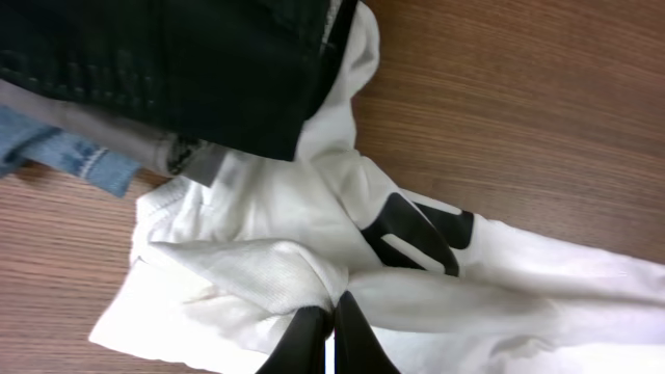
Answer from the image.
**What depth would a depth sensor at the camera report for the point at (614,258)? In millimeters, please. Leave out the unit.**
249

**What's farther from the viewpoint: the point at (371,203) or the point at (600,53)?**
point at (600,53)

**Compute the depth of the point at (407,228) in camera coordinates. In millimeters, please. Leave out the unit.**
214

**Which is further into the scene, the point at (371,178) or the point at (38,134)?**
point at (371,178)

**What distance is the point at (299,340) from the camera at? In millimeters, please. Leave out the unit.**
66

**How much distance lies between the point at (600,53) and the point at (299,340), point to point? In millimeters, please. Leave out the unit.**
308

